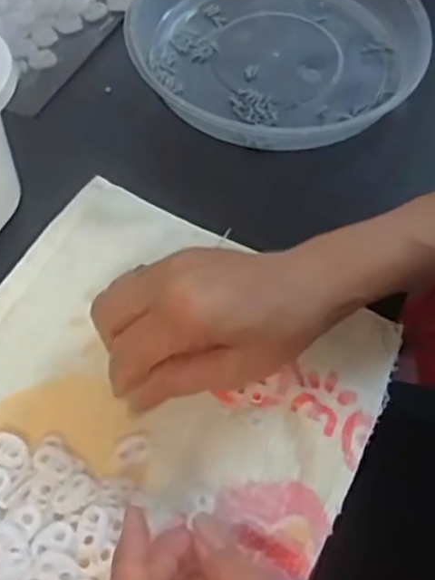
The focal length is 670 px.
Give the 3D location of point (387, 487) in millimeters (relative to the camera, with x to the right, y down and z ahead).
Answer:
(165, 187, 659)

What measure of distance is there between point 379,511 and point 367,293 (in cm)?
38.1

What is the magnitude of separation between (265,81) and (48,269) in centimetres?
22.9

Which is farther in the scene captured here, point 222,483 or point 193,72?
point 193,72

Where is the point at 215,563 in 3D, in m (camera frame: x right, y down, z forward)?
(0.000, 0.115, 0.298)

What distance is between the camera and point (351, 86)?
52.4 cm

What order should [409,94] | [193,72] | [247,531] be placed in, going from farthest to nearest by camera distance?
[193,72] → [409,94] → [247,531]

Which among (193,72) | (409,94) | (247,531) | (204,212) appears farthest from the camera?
(204,212)

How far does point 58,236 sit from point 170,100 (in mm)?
127

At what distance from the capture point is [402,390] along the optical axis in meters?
0.57

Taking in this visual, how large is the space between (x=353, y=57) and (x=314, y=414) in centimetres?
31.3

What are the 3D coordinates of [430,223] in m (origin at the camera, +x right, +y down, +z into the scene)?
(0.119, -0.038, 0.367)

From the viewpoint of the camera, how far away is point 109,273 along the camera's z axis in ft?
1.42

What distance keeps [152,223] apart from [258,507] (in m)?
0.19

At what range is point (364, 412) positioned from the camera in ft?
1.27

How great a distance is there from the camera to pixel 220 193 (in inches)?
24.69

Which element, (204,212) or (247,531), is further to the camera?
(204,212)

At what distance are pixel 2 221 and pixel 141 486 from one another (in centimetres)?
20.5

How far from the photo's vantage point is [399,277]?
0.35m

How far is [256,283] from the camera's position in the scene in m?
0.34

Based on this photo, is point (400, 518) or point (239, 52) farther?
point (400, 518)

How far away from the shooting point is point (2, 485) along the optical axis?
36.2cm

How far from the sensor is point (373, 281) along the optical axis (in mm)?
350
